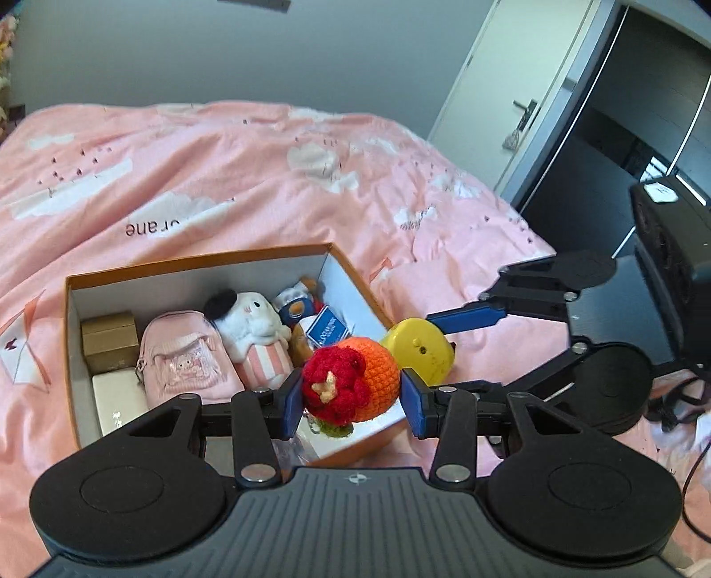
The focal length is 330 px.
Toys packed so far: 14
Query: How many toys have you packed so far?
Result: I have packed 14 toys so far.
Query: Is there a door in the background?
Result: Yes, there is a white door in the background.
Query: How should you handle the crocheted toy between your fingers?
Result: Hold it with a gentle grip so the soft yarn isn't crushed or snagged.
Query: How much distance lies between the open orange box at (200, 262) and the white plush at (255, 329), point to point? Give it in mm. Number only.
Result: 80
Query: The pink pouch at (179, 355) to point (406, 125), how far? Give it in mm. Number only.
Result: 2446
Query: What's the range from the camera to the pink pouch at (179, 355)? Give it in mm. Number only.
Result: 257
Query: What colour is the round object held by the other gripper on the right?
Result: Yellow
